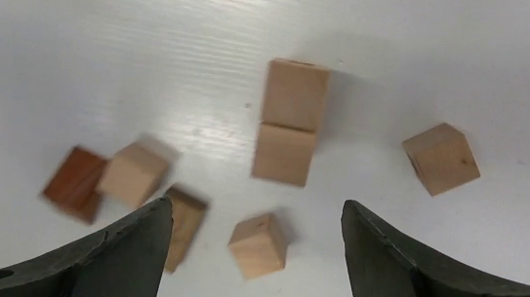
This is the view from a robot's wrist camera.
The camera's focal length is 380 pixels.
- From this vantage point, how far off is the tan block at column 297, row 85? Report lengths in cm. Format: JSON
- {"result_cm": 18.5}
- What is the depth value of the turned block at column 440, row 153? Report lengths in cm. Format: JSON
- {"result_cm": 21.7}
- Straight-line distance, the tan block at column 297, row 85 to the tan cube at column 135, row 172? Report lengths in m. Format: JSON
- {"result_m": 0.123}
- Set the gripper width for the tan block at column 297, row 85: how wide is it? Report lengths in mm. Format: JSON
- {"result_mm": 29}
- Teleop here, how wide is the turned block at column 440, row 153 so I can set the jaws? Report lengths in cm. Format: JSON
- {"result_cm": 3.2}
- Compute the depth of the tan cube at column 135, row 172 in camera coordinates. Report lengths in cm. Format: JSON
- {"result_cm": 24.3}
